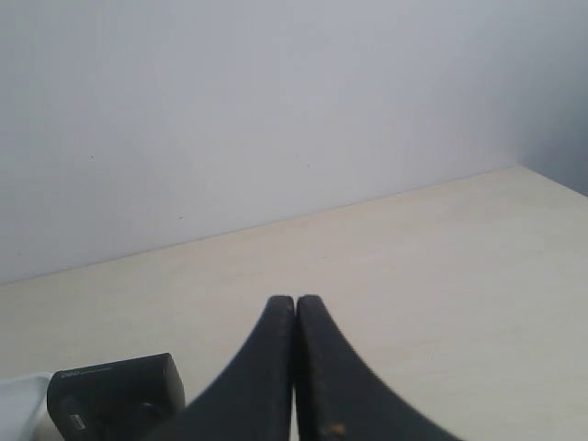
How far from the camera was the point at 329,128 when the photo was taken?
2.068 feet

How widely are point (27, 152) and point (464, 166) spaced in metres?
0.61

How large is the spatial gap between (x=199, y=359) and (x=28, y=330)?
249mm

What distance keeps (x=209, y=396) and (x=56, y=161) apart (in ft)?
2.00

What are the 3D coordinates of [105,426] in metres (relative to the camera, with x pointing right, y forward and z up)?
(-0.140, 0.341, -0.168)

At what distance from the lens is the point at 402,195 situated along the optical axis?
0.69 metres

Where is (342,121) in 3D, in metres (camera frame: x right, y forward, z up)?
(0.069, 0.629, 0.112)

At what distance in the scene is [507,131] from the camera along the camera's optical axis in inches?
26.47

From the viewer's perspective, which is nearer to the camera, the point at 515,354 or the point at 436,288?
the point at 515,354

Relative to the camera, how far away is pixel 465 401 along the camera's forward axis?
341 mm

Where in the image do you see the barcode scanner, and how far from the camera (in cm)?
(114, 395), 34.0 cm

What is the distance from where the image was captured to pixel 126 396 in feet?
1.11

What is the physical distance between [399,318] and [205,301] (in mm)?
222

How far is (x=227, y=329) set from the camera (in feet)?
1.55

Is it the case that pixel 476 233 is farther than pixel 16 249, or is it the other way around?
pixel 16 249

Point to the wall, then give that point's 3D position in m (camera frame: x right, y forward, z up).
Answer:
(275,111), at (-0.024, 0.609, 0.122)

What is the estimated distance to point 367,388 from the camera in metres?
0.07

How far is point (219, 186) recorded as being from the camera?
647 millimetres

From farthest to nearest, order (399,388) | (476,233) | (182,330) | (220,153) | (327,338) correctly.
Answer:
(220,153) > (476,233) > (182,330) > (399,388) > (327,338)
